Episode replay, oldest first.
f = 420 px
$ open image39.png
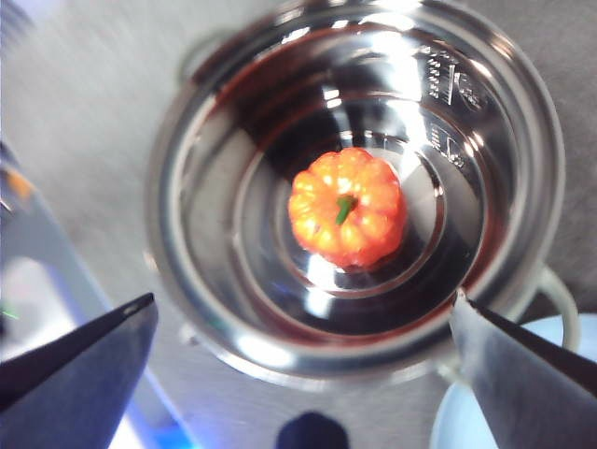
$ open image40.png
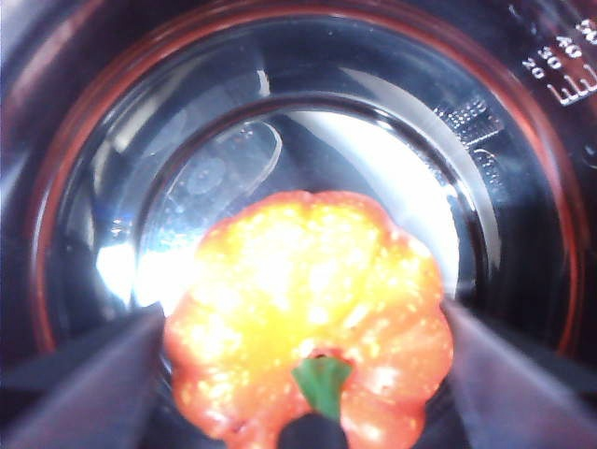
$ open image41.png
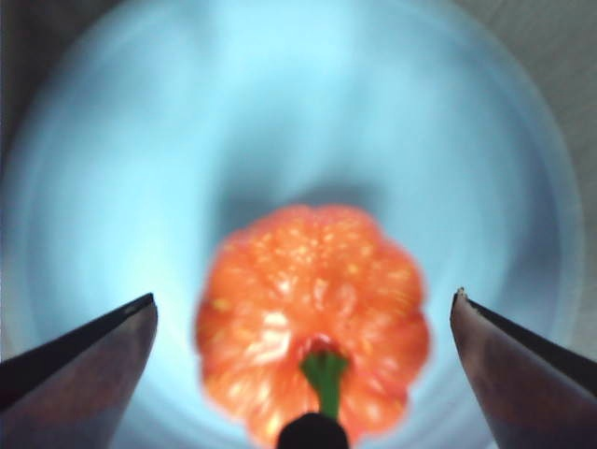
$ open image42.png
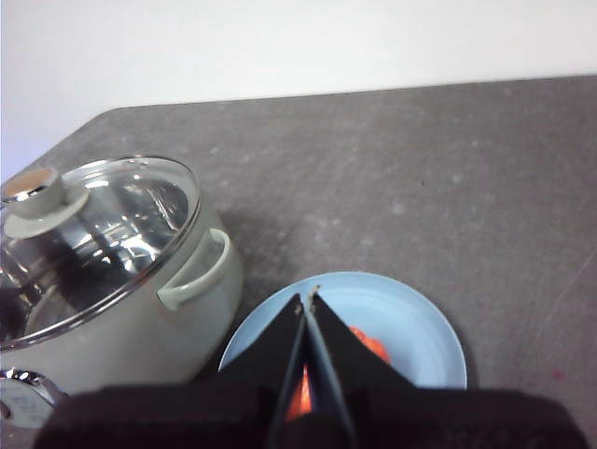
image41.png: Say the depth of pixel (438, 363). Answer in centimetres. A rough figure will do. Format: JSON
{"result_cm": 18}

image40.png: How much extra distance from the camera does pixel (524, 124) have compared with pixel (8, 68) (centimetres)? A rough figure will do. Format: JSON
{"result_cm": 4}

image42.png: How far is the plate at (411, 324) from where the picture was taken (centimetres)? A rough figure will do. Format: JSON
{"result_cm": 37}

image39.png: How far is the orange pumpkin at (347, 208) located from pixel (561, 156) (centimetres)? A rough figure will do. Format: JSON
{"result_cm": 11}

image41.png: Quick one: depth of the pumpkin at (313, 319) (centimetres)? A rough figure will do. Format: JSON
{"result_cm": 13}

